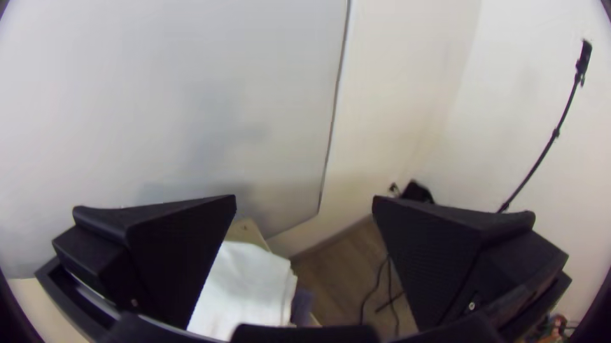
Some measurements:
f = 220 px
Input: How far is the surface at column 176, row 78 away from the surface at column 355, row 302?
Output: roughly 1530 mm
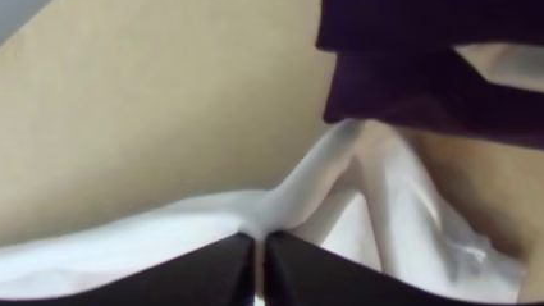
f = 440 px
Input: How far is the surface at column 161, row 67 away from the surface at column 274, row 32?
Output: roughly 72 mm
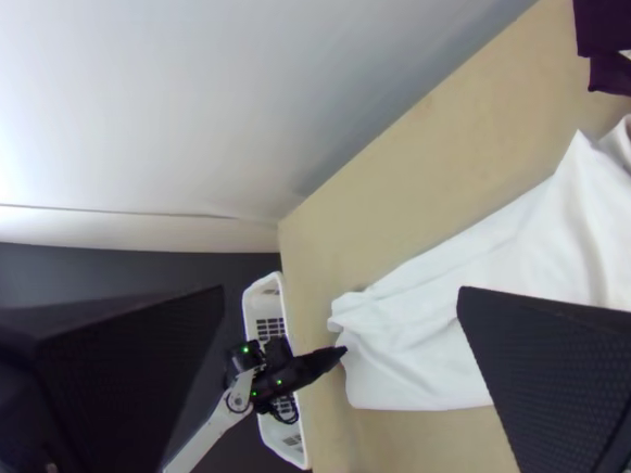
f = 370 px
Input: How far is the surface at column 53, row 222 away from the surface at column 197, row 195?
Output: roughly 665 mm
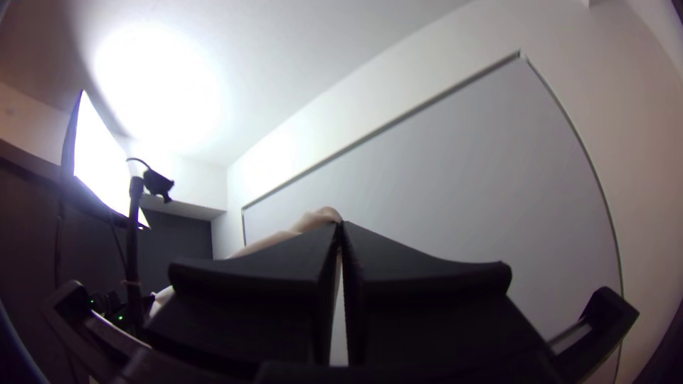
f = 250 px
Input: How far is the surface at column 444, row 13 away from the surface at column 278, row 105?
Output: roughly 1119 mm
